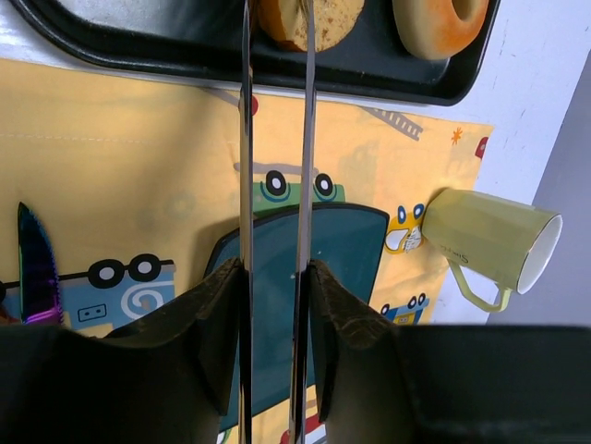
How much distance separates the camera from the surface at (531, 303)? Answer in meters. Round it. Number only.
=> 0.68
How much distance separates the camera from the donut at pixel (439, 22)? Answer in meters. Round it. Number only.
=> 0.25
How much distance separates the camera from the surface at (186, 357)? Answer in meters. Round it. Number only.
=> 0.06
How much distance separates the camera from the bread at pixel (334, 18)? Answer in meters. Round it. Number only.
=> 0.21
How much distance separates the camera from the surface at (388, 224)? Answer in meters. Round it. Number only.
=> 0.32
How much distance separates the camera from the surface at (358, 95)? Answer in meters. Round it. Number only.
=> 0.26
